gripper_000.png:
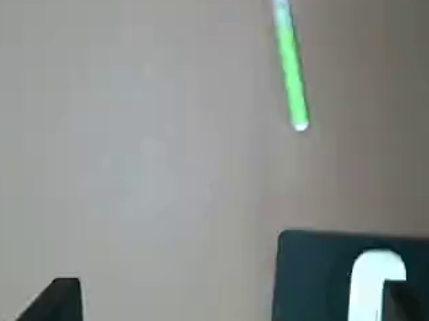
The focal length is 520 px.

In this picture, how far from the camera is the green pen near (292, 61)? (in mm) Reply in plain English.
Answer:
Depth: 487 millimeters.
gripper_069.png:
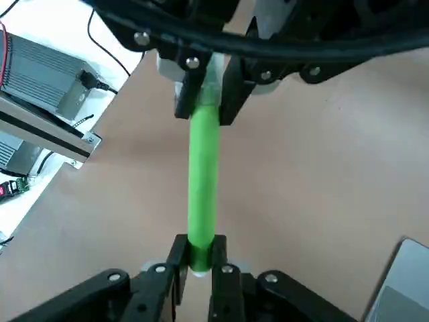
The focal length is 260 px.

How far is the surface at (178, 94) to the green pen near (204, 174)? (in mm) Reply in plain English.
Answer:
They're about 38 millimeters apart.
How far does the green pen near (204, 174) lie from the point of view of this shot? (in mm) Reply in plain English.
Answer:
122 millimeters from the camera.
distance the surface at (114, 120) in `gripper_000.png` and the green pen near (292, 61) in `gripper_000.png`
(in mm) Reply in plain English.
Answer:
Best guess: 185 millimeters.
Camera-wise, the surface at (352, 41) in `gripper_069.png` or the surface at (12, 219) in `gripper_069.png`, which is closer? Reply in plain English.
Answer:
The surface at (352, 41) in `gripper_069.png` is the nearer one.
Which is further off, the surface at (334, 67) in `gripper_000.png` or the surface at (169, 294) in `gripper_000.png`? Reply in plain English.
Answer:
Farther: the surface at (169, 294) in `gripper_000.png`
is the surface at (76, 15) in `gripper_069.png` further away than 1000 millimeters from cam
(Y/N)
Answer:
N
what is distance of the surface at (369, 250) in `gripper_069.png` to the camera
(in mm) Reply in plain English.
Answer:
Depth: 429 millimeters.
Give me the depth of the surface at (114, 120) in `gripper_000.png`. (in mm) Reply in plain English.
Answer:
Close to 529 millimeters.
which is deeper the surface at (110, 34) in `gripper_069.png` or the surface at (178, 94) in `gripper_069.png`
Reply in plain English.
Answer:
My answer is the surface at (110, 34) in `gripper_069.png`.
